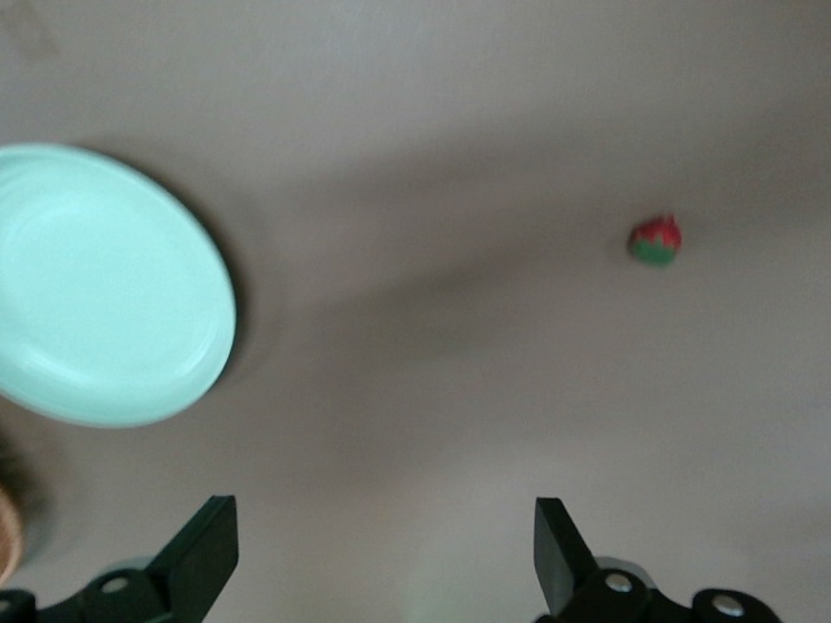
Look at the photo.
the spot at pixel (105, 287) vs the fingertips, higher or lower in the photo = higher
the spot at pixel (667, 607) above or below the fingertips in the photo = below
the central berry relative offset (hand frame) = 170 millimetres right, then 99 millimetres up, then 184 millimetres forward
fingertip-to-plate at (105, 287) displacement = 210 millimetres left, then 66 millimetres up, then 192 millimetres forward
